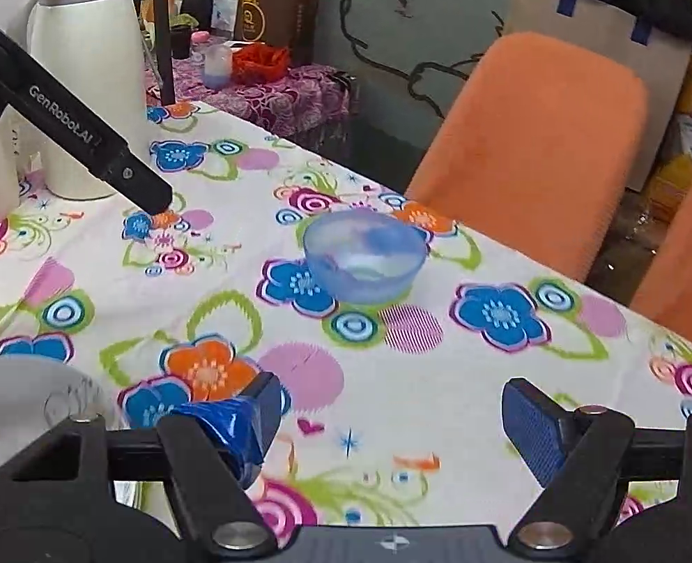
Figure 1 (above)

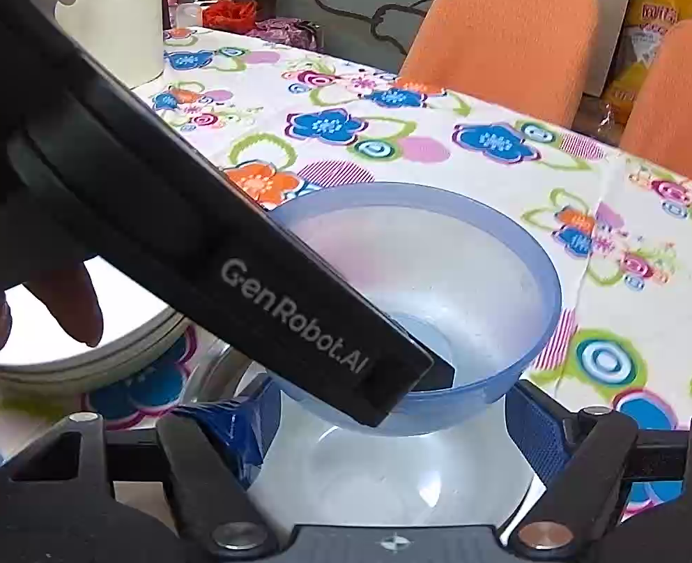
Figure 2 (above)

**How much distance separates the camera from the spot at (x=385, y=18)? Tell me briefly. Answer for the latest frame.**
I'd estimate 1.543 m.

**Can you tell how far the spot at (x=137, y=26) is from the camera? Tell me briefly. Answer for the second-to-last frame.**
0.453 m from the camera.

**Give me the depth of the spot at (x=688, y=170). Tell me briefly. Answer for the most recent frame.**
It's about 0.774 m away.

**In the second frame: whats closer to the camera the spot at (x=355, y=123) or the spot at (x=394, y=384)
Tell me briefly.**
the spot at (x=394, y=384)

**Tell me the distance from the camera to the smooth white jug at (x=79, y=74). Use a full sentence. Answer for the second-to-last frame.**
The camera is 0.417 m from the smooth white jug at (x=79, y=74).

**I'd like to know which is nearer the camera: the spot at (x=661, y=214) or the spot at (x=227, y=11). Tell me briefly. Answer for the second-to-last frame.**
The spot at (x=661, y=214) is closer to the camera.

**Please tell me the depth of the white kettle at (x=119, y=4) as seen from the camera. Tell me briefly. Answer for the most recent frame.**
Its depth is about 0.465 m.

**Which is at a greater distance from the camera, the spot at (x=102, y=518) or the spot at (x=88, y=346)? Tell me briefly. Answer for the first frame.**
That's the spot at (x=88, y=346).

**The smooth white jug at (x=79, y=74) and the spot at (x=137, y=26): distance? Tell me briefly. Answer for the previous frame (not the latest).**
Approximately 0.083 m.

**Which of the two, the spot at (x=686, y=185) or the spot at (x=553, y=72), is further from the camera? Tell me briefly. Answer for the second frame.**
Probably the spot at (x=553, y=72).

